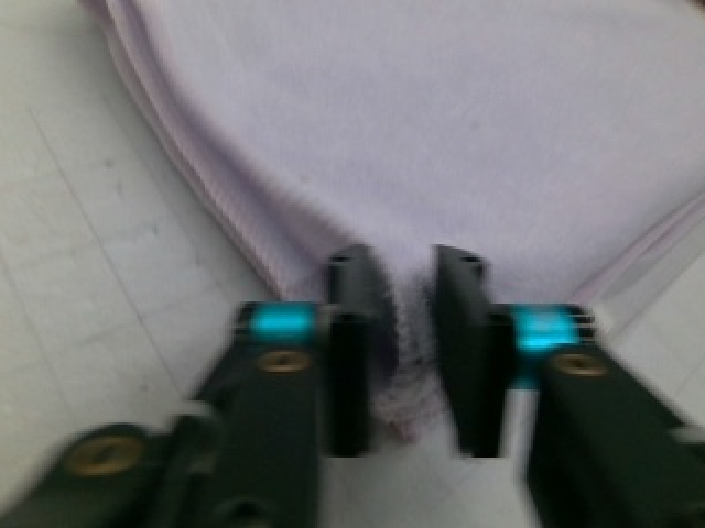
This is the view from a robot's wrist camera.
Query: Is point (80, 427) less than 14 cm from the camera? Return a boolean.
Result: true
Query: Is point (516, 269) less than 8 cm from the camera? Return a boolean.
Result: false
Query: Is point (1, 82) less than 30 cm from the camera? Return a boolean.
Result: true
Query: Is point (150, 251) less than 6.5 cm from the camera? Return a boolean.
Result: false
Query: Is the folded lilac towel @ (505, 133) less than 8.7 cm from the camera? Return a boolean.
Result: false
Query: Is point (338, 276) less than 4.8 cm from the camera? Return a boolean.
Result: false
